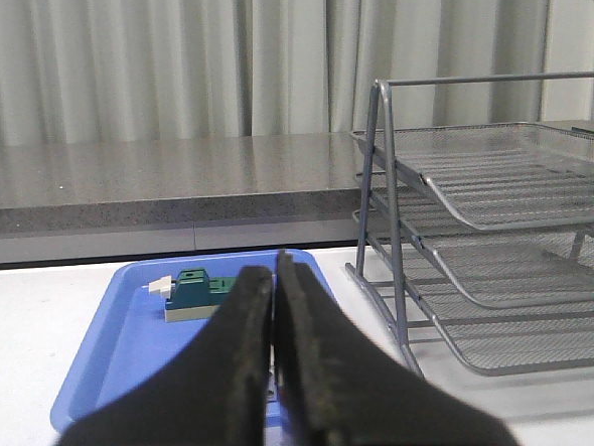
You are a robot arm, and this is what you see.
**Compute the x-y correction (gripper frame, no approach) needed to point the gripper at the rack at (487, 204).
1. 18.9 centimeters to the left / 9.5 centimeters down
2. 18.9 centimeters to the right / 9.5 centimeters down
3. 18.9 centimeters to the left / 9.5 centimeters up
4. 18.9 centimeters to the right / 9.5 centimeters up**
2.

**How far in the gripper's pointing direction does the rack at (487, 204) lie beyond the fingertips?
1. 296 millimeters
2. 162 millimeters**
1.

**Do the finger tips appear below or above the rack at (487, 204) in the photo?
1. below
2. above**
1.

